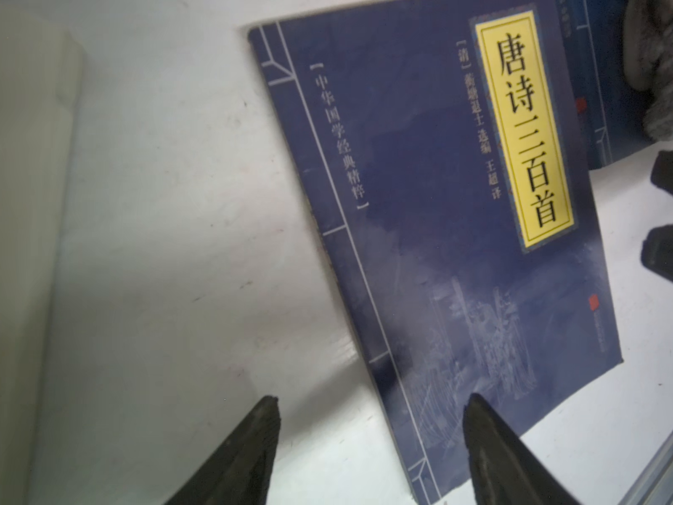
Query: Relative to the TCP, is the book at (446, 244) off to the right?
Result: Yes
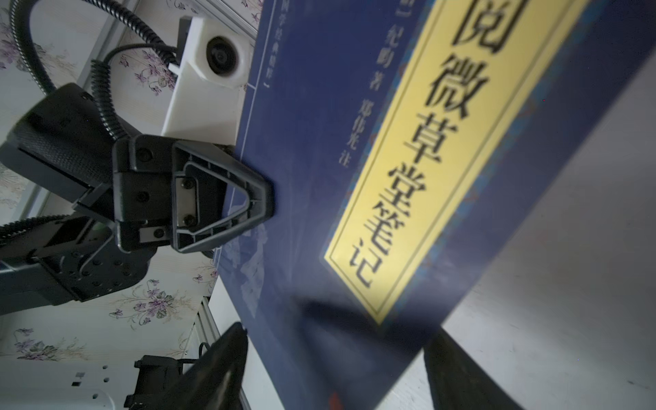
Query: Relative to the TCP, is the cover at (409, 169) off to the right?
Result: Yes
